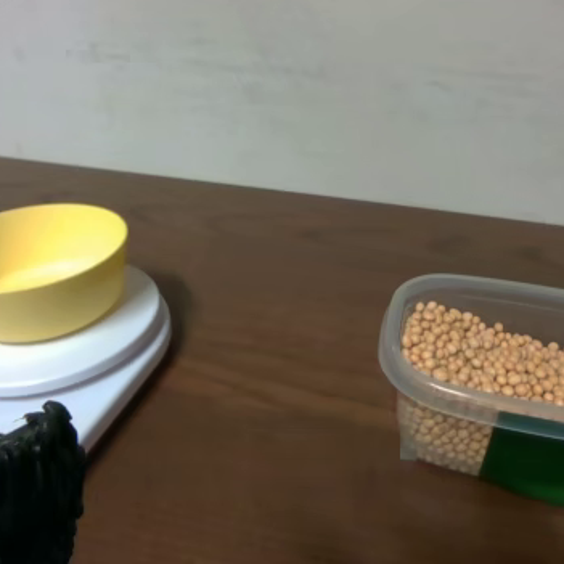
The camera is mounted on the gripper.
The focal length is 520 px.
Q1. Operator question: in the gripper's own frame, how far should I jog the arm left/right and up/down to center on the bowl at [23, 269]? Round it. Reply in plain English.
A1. To center the bowl at [23, 269] on the tool axis, the gripper moves 22 cm left and 8 cm down.

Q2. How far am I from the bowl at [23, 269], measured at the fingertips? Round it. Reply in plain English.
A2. Measured at the fingertips, my distance to the bowl at [23, 269] is 36 cm.

